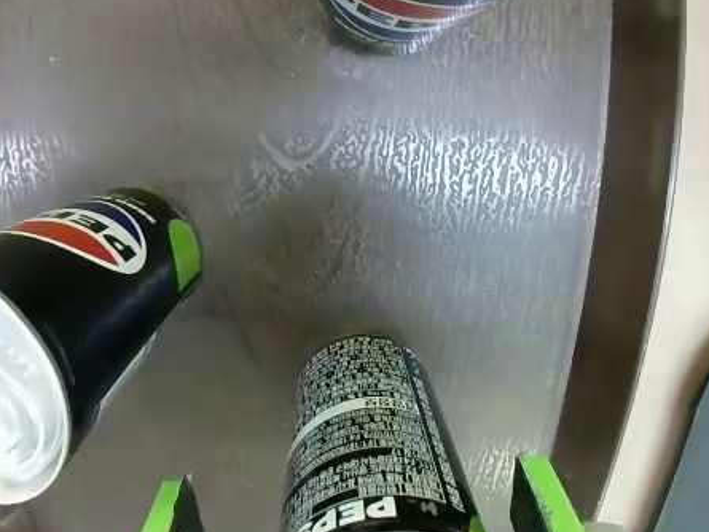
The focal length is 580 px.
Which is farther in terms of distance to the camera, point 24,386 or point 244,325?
point 244,325

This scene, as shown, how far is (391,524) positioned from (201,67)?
0.160 meters

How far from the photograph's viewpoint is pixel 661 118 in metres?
0.185

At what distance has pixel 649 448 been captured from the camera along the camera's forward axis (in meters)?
0.240

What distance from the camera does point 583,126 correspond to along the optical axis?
0.201m

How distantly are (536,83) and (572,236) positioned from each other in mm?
60

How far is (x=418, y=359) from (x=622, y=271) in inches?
3.43

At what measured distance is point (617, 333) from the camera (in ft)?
0.688

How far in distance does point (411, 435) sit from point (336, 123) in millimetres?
111

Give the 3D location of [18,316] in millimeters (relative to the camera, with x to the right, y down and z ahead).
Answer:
(-60, 8, 91)

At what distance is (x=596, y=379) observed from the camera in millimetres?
220

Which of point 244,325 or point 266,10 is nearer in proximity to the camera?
point 266,10

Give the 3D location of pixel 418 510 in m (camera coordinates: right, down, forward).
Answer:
(0.013, 0.050, 0.112)

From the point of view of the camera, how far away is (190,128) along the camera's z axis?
7.74 inches

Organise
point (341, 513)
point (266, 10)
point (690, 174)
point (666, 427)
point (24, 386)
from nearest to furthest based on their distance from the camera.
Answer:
point (24, 386) → point (341, 513) → point (266, 10) → point (690, 174) → point (666, 427)

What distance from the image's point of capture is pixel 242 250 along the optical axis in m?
0.209

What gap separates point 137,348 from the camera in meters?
0.135
